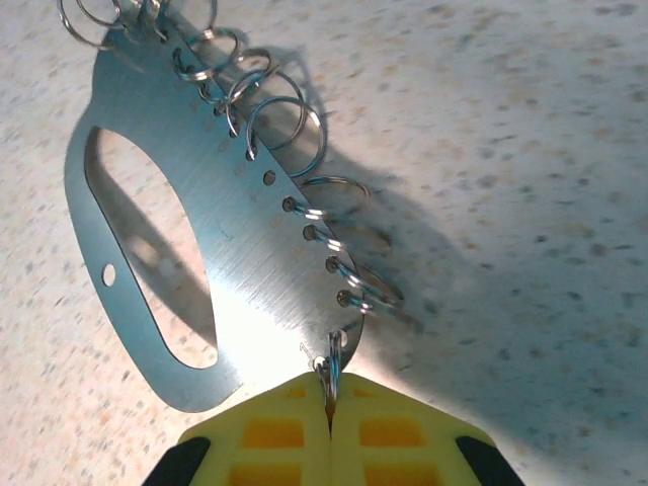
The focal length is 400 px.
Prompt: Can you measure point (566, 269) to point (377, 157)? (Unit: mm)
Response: About 55 millimetres.

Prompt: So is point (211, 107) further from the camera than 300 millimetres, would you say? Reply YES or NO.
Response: NO.

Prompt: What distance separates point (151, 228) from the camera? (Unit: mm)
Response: About 146 millimetres.

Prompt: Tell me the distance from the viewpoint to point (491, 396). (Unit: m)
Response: Approximately 0.100 metres.

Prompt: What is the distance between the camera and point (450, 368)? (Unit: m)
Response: Around 0.104 metres.

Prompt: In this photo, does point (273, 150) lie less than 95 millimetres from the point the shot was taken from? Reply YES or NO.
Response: NO.

